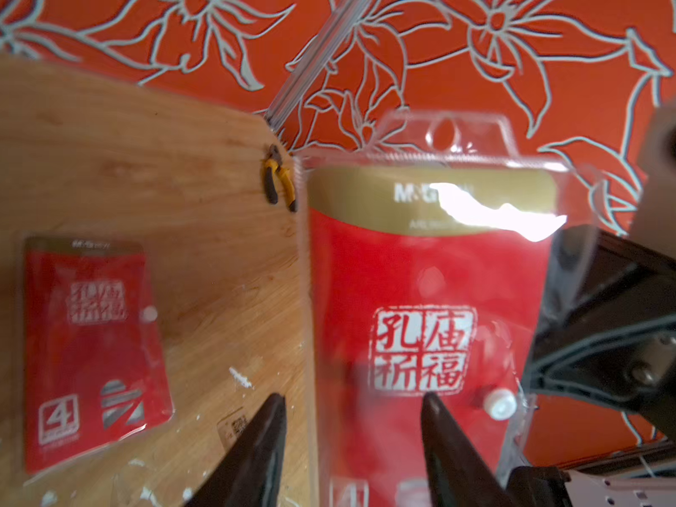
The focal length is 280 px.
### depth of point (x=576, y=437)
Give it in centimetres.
roughly 57.8 cm

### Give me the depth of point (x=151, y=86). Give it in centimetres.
roughly 46.2 cm

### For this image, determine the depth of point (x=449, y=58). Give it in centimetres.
roughly 53.5 cm

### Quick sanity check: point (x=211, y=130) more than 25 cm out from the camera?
yes

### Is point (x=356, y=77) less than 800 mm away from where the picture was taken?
yes

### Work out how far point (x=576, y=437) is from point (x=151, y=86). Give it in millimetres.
roughly 1010 mm

